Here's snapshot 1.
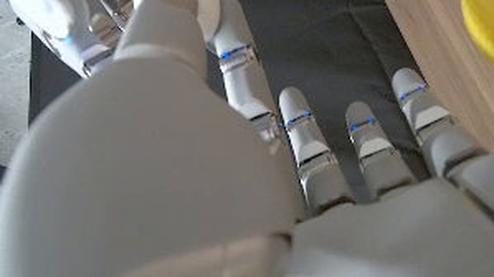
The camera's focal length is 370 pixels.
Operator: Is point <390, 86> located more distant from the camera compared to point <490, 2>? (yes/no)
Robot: Yes
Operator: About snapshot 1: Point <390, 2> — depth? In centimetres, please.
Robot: 55.9 centimeters
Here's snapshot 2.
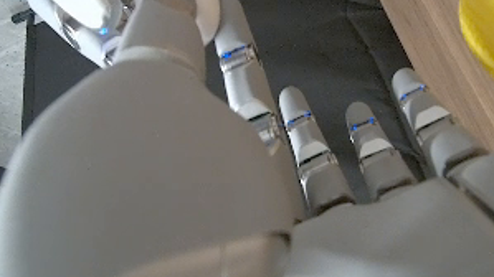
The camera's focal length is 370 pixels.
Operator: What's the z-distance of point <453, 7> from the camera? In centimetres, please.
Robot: 31.1 centimeters
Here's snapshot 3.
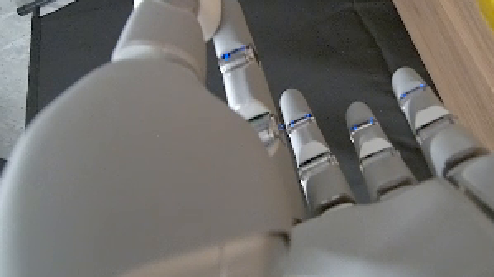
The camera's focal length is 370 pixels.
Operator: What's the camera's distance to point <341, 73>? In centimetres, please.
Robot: 58.2 centimeters
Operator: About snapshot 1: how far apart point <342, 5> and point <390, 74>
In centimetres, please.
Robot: 17.0 centimeters
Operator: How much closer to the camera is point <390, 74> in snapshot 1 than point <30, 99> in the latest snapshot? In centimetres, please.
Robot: 32.7 centimeters
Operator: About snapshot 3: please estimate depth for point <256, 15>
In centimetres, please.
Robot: 70.4 centimeters
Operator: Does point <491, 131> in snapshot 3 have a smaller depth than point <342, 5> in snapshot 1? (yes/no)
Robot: Yes
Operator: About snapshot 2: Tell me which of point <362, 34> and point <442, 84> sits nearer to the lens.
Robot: Point <442, 84>
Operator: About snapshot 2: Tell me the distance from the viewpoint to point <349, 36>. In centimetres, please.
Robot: 61.3 centimeters
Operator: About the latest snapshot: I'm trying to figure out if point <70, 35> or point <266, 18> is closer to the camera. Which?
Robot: Point <266, 18>
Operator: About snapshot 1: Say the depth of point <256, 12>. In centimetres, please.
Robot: 72.8 centimeters
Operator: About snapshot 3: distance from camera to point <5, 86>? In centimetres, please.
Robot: 126.7 centimeters
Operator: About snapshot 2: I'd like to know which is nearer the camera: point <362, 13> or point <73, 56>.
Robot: Point <362, 13>
